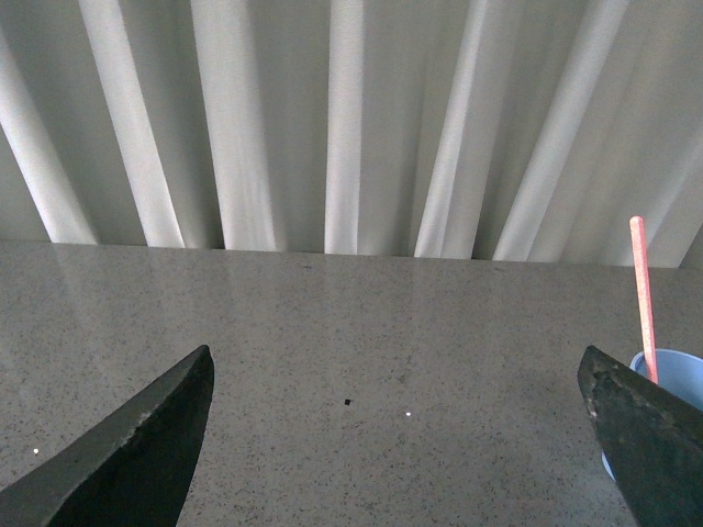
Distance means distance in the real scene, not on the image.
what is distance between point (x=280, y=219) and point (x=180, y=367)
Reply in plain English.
It's about 57.7 cm.
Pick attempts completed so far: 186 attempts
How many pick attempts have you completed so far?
186 attempts
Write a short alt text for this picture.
A blue cup holding a pink stick, partly behind a gripper finger on a grey tabletop.
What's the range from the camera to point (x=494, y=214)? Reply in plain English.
Looks like 65.8 cm.
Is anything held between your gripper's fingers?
No, nothing is between them.
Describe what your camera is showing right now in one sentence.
A speckled grey surface stretches back to a pale pleated curtain, with two dark gripper fingers at the bottom and a light blue cup with a pink stick in it partly hidden at the right.
